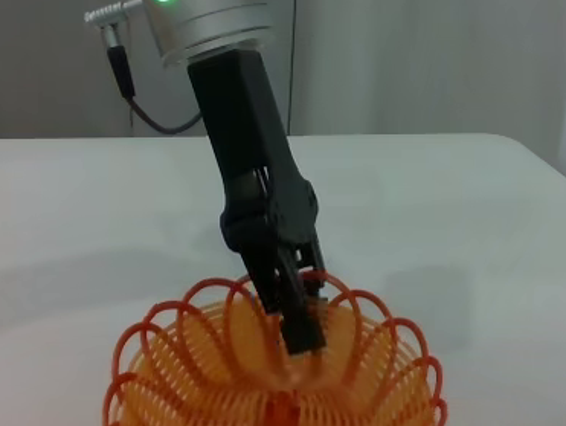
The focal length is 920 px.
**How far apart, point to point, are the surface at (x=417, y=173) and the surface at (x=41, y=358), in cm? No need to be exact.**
38

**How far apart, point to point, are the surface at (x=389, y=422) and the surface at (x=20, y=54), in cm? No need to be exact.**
127

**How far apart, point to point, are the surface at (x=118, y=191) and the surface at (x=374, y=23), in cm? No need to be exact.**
74

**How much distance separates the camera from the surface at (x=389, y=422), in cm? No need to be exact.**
41

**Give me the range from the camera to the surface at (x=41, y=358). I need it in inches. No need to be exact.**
20

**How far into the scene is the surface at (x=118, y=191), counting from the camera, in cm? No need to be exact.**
69

